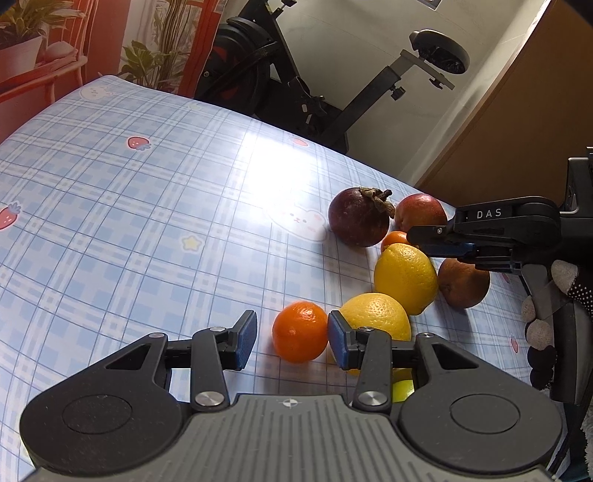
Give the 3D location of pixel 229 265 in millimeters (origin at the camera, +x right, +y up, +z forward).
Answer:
(-48, -10, 208)

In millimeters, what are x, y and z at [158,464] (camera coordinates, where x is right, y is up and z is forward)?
(-26, -41, 37)

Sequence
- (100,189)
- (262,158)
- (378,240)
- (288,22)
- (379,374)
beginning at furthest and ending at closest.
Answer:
(288,22) → (262,158) → (378,240) → (100,189) → (379,374)

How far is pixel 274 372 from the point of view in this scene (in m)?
0.171

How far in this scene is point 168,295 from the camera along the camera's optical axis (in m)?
0.174

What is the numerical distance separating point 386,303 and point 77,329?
0.201 meters

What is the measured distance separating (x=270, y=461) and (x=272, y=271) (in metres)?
0.181

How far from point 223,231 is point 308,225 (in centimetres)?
8.8

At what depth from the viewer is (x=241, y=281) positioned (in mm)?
204

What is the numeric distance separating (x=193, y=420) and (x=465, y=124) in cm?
68.9

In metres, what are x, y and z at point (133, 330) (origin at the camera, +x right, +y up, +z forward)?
(-0.099, -0.048, 0.149)

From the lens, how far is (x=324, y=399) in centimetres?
6.2

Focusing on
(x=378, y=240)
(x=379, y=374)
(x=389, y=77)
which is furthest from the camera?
(x=389, y=77)

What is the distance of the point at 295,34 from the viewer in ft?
3.224

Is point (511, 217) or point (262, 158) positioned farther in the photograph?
point (262, 158)

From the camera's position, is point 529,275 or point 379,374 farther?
point 529,275

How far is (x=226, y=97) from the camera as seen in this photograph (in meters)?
1.000

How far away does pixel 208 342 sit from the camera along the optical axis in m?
0.091

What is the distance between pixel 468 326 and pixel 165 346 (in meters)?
0.327

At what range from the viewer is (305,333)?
151 millimetres

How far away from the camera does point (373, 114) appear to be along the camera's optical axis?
110.0 centimetres

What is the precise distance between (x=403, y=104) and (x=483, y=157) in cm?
67.3
